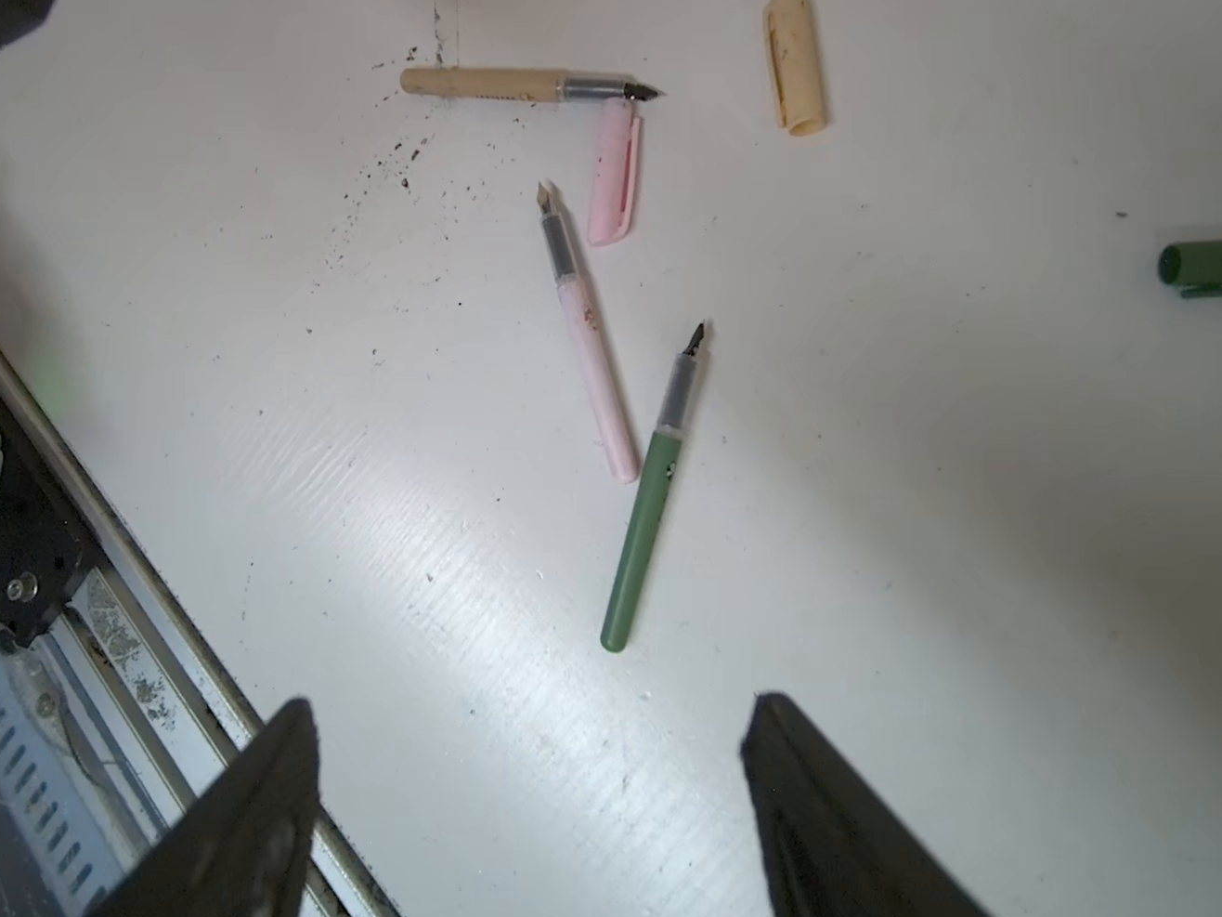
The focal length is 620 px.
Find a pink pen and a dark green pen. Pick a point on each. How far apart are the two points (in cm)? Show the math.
Pink pen: at (586, 347), depth: about 25.4 cm
Dark green pen: at (644, 512), depth: about 23.8 cm
Gap across the image: about 6.3 cm
Depth gap = 25.4 - 23.8 = 1.6 cm
Total distance = sqrt(gap across the image^2 + depth gap^2) = sqrt(6.3^2 + 1.6^2) = 6.5 cm
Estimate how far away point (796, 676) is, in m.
0.226
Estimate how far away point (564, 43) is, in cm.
28.4
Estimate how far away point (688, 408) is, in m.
0.248
